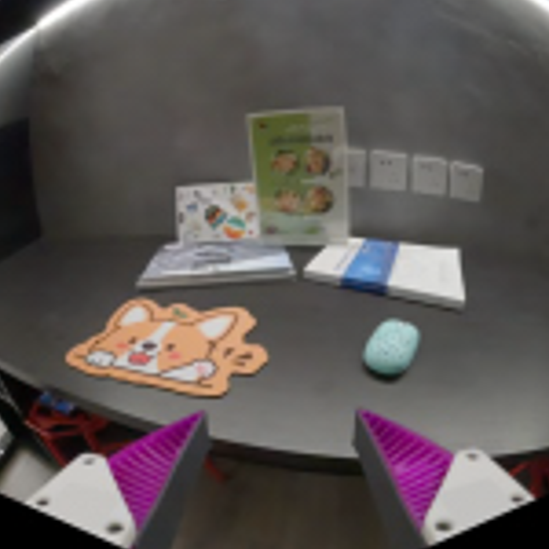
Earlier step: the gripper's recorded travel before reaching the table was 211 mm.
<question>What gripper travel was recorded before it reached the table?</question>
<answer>The recorded gripper travel was 211 mm.</answer>
<question>how about the dark grey bench at pixel x=269, y=378, is it farther than 0.18 meters from the camera
True or false?</question>
<answer>true</answer>
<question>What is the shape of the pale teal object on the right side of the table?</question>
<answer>It has a rounded, oval shape.</answer>
<question>In this image, which is closer: the orange corgi-shaped mouse mat at pixel x=162, y=342 or pixel x=444, y=305?</question>
<answer>the orange corgi-shaped mouse mat at pixel x=162, y=342</answer>
<question>How far does the camera sit from the small pale teal mouse at pixel x=393, y=345?</question>
<answer>0.357 meters</answer>
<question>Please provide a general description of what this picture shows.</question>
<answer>The picture shows a dark tabletop viewed from above a two-fingered gripper, with a dog-themed mat, a small rounded object, flat printed items and an upright sign arranged in front of a grey wall.</answer>
<question>Could you estimate how far pixel x=448, y=276 is from the camera?</question>
<answer>0.551 meters</answer>
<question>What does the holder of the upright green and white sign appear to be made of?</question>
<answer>It appears to be made of clear plastic.</answer>
